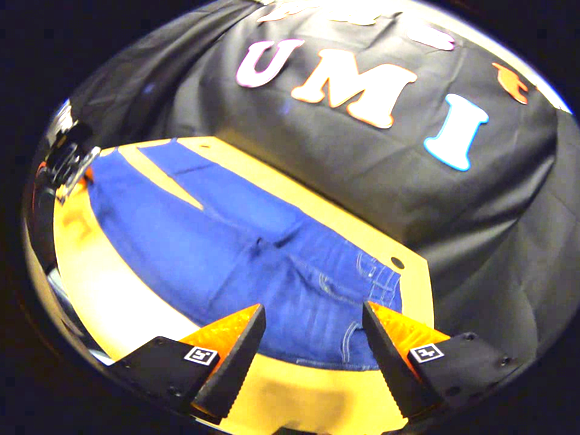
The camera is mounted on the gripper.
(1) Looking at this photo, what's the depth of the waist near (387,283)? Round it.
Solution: roughly 37 centimetres
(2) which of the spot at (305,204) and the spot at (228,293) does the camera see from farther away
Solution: the spot at (305,204)
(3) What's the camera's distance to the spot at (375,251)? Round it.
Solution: roughly 51 centimetres
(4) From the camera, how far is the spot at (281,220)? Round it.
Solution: roughly 42 centimetres
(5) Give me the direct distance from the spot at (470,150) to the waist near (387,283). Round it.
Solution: roughly 49 centimetres
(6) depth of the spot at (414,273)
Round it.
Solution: roughly 47 centimetres
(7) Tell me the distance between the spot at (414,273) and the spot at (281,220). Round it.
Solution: roughly 43 centimetres
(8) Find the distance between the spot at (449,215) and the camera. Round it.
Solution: roughly 47 centimetres
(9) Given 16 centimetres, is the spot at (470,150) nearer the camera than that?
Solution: no
